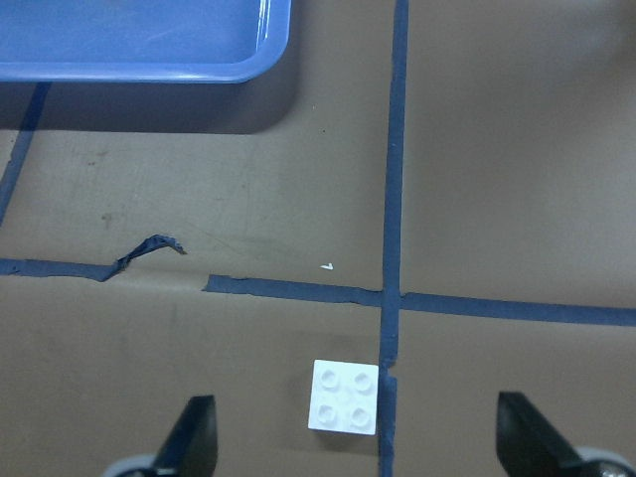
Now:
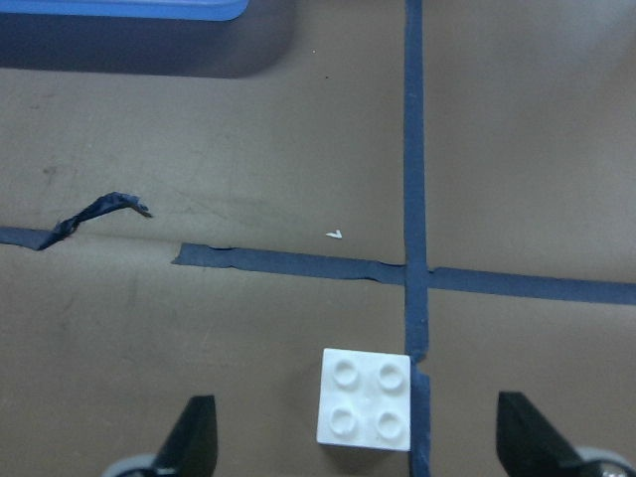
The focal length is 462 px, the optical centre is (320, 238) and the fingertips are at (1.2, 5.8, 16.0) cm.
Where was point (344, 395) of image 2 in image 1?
[328, 395]
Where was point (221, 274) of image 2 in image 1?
[239, 299]
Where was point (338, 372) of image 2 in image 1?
[324, 378]
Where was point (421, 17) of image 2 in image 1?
[405, 73]
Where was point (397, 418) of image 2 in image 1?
[366, 412]
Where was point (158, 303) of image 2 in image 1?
[192, 322]
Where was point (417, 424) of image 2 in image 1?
[385, 415]
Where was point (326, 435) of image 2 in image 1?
[314, 423]
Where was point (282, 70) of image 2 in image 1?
[288, 125]
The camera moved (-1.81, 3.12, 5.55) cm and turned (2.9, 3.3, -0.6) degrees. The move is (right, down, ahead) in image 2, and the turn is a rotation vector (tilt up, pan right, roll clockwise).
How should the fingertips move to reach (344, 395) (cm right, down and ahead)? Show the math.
Same point in image 1: (328, 395)
Lens distortion: small
Without the rotation = (328, 395) rotated by (-2.9, -3.3, 0.6) degrees = (299, 422)
Shift in x = 299 − 344 = -45 px
Pixels from centre = 299 − 320 = -21 px
Depth = (focal length × move right − pixels from centre × move ahead) ÷ shift = (462 × (-1.81) − (-21) × 5.55) ÷ (-45) = (-836.22 − (-116.55)) ÷ (-45) = -719.67 ÷ (-45) = 16.0 cm
Right of the camera = (x − centre x) × depth ÷ focal length = (344 − 320) × 16.0 ÷ 462 = 0.8 cm
Down from the camera = (y − centre y) × depth ÷ focal length = (395 − 238) × 16.0 ÷ 462 = 5.4 cm
Offset = (right, down, depth) − fingertips = (0.8, 5.4, 16.0) − (1.2, 5.8, 16.0) = (-0.4, -0.4, 0.0) cm
If I closed now, would that point be between the fingertips? yes
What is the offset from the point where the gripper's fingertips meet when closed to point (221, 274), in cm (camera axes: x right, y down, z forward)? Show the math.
Same point in image 1: (239, 299)
Lens distortion: small
Without the rotation = (239, 299) rotated by (-2.9, -3.3, 0.6) degrees = (210, 323)
Shift in y = 323 − 274 = 49 px
Pixels from centre = 323 − 238 = 85 px
Depth = (focal length × move down − pixels from centre × move ahead) ÷ shift = (462 × 3.12 − 85 × 5.55) ÷ 49 = (1441.44 − 471.75) ÷ 49 = 969.69 ÷ 49 = 19.8 cm
Right of the camera = (x − centre x) × depth ÷ focal length = (221 − 320) × 19.8 ÷ 462 = -4.2 cm
Down from the camera = (y − centre y) × depth ÷ focal length = (274 − 238) × 19.8 ÷ 462 = 1.5 cm
Offset = (right, down, depth) − fingertips = (-4.2, 1.5, 19.8) − (1.2, 5.8, 16.0) = (-5.4, -4.3, 3.8) cm
If I closed now, would that point be between the fingertips? no
